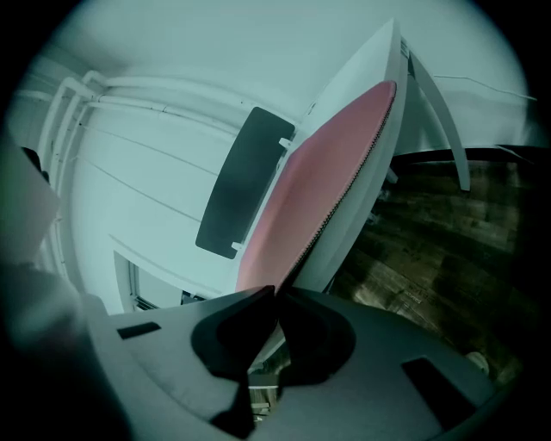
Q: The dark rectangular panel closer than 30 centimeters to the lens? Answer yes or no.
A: no
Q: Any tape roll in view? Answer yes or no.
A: no
